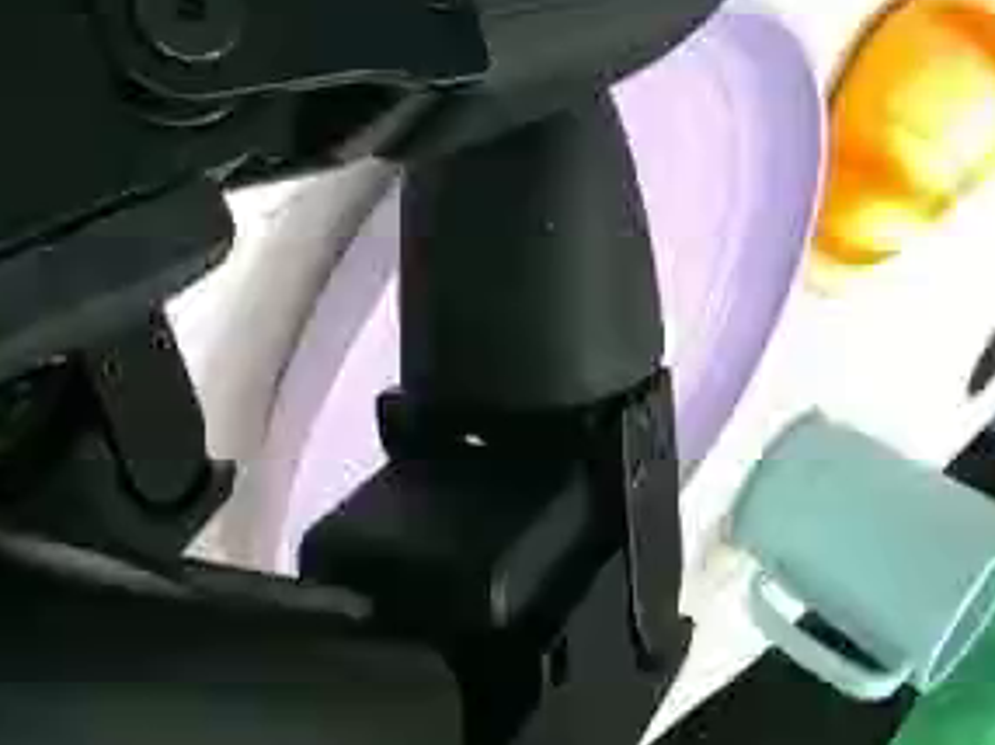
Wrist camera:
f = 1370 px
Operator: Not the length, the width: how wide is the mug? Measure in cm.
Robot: 11.7 cm
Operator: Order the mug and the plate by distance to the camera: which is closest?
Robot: The plate
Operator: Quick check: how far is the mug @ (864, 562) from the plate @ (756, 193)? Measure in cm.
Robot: 19.8 cm
